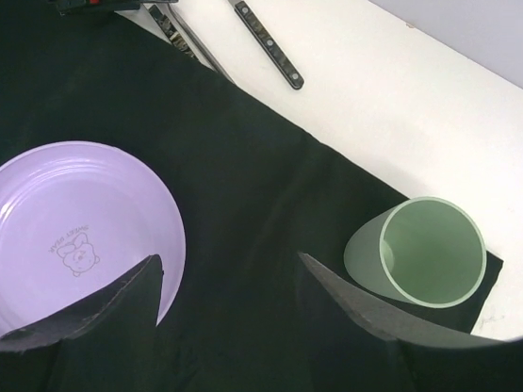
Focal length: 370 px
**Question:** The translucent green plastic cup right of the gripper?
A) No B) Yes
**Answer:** B) Yes

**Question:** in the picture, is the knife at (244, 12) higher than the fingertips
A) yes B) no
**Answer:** A) yes

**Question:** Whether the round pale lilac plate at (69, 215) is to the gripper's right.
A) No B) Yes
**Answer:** A) No

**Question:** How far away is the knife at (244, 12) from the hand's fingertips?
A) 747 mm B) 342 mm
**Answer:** B) 342 mm

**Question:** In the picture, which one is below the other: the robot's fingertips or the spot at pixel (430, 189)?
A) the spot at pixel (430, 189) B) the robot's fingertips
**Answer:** B) the robot's fingertips

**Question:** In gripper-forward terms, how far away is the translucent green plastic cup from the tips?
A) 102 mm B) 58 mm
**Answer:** A) 102 mm

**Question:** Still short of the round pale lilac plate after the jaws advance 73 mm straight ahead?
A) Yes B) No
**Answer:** A) Yes

